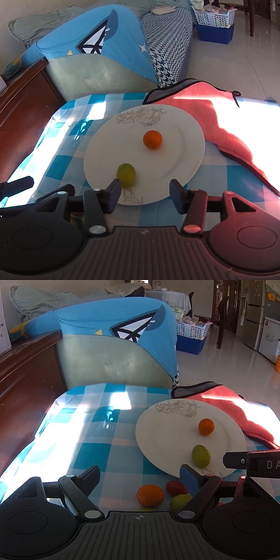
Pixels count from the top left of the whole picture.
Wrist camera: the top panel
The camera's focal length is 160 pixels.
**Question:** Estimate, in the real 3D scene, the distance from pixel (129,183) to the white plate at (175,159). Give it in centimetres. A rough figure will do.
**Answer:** Somewhere around 7 centimetres.

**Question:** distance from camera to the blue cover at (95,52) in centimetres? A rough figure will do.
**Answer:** Maybe 33 centimetres.

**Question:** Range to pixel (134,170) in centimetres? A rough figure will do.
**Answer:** It's roughly 22 centimetres from the lens.

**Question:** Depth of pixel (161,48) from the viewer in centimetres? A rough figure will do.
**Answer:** It's 49 centimetres away.

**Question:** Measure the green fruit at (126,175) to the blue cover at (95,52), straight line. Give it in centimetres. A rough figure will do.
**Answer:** It's about 29 centimetres.

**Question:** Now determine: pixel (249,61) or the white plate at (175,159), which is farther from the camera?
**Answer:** Pixel (249,61) is further.

